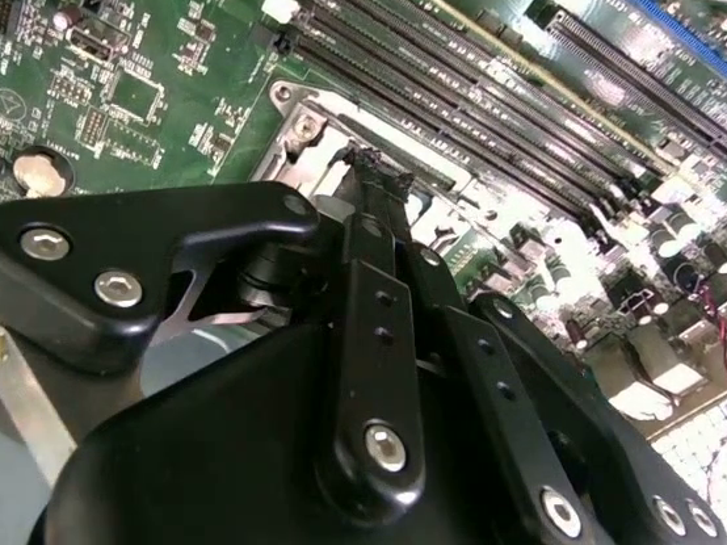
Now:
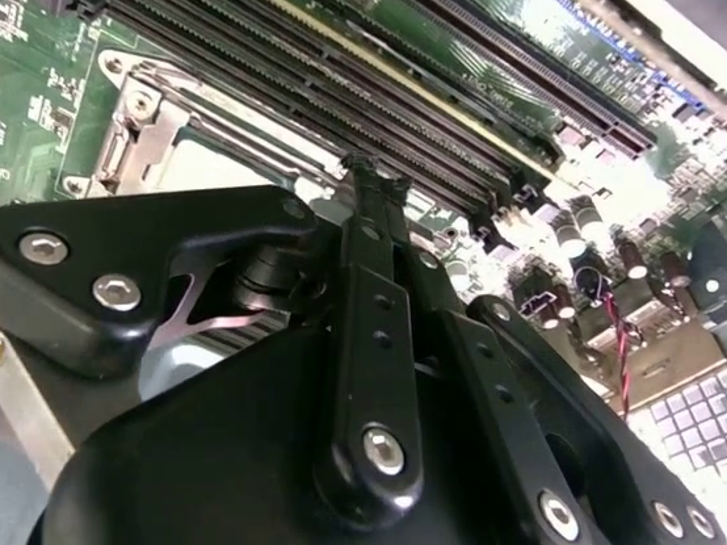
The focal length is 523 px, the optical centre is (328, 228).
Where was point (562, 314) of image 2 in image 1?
[656, 310]
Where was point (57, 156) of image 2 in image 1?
[206, 178]
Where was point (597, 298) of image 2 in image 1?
[694, 292]
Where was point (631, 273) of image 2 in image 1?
[722, 269]
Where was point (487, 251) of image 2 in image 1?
[601, 253]
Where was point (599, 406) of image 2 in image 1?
on the gripper
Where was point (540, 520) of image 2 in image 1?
on the gripper
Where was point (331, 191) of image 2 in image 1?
[463, 203]
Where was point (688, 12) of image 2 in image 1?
out of view
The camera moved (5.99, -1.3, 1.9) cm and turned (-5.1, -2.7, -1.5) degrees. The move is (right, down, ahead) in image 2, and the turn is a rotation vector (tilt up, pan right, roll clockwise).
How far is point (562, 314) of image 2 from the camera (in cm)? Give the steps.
Same point in image 1: (656, 310)
Lens distortion: small
Corrected for the turn = (656, 310) rotated by (5.1, 2.7, 1.5) degrees = (686, 274)
Parallax in x = 686 - 562 = 124 px
Pixels from centre = 686 - 328 = 358 px
Depth = (focal length × move right - pixels from centre × move ahead) / parallax = (523 × 5.99 - 358 × 1.9) / 124 = (3132.77 - 680.2) / 124 = 2452.57 / 124 = 19.8 cm
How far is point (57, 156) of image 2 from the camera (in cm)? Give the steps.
Same point in image 1: (206, 178)
Lens distortion: small
Corrected for the turn = (206, 178) rotated by (5.1, 2.7, 1.5) degrees = (232, 128)
Parallax in x = 232 - 57 = 175 px
Pixels from centre = 232 - 328 = -96 px
Depth = (focal length × move right - pixels from centre × move ahead) / parallax = (523 × 5.99 - (-96) × 1.9) / 175 = (3132.77 - (-182.4)) / 175 = 3315.17 / 175 = 18.9 cm
